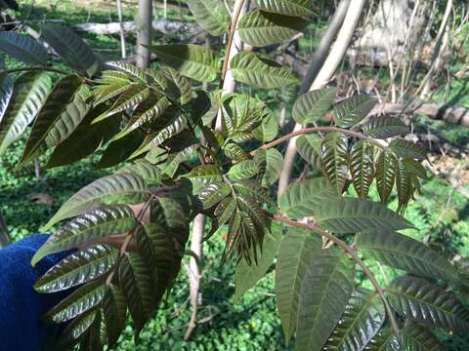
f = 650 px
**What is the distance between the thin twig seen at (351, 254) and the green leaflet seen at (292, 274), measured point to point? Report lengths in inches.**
1.7

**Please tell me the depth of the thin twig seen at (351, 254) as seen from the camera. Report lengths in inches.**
17.4

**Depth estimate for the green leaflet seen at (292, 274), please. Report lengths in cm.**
44.6

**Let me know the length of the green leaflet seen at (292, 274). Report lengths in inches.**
3.1

